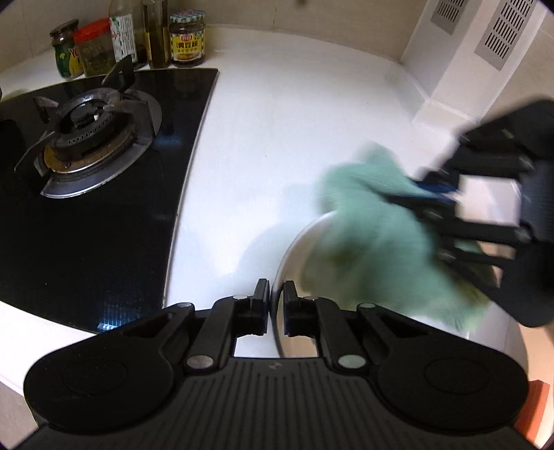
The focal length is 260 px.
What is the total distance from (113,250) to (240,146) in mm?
180

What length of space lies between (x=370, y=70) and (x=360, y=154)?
0.274 metres

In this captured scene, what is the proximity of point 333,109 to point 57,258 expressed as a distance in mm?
405

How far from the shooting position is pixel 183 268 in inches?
8.26

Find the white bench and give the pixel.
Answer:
(277, 121)

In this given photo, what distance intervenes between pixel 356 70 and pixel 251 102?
27.0cm

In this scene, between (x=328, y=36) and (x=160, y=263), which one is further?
(x=328, y=36)

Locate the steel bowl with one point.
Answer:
(294, 249)

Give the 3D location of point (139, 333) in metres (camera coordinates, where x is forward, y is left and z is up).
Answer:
(0.071, 0.046, -0.035)

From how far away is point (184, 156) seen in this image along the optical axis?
26.2 centimetres

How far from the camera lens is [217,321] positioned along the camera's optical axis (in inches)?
3.22

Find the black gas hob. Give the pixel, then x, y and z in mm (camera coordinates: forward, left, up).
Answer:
[104,208], at (215, 173, 18)

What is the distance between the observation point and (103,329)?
164 mm

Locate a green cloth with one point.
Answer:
(374, 249)

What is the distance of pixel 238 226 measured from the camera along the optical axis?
0.784ft

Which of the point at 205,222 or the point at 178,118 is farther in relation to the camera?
the point at 178,118

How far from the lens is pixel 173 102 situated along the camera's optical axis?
1.003 ft

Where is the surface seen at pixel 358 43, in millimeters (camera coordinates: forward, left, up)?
(398, -159, 362)

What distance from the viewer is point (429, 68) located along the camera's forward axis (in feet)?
1.113

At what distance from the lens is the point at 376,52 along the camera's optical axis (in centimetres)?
41.2

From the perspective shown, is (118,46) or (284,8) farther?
(284,8)
